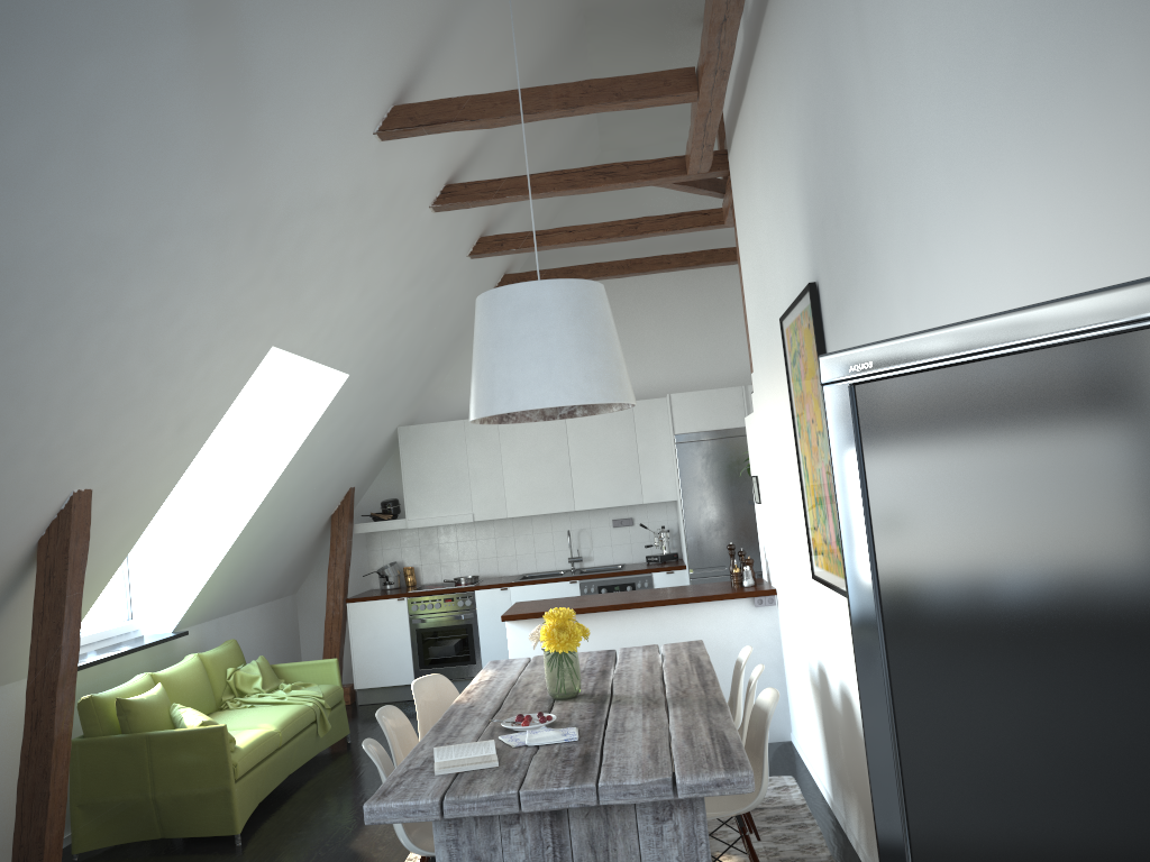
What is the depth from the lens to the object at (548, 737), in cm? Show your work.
Edges: (525, 737), (578, 735)
Actual size across the line of sight: about 18.3 cm
Size in pixels = sqrt((578 - 525)^2 + (737 - 735)^2) = 53 px
Focal length: about 1000 px
Distance from the camera = focal length * actual size / size in pixels = 1000 * 18.3 / 53 = 345.3 cm
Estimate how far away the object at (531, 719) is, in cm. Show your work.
Edges: (506, 722), (554, 717)
Actual size across the line of sight: about 17.7 cm
Size in pixels = sqrt((554 - 506)^2 + (722 - 717)^2) = 48 px
Distance from the camera = focal length * actual size / size in pixels = 1000 * 17.7 / 48 = 368.8 cm
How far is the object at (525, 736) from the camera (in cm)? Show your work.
Edges: (498, 738), (551, 732)
Actual size across the line of sight: about 18.6 cm
Size in pixels = sqrt((551 - 498)^2 + (738 - 732)^2) = 53 px
Distance from the camera = focal length * actual size / size in pixels = 1000 * 18.6 / 53 = 350.9 cm
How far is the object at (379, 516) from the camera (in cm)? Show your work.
Edges: (361, 516), (398, 516)
Actual size across the line of sight: about 33.8 cm
Size in pixels = 398 - 361 = 37 px
Distance from the camera = focal length * actual size / size in pixels = 1000 * 33.8 / 37 = 913.5 cm
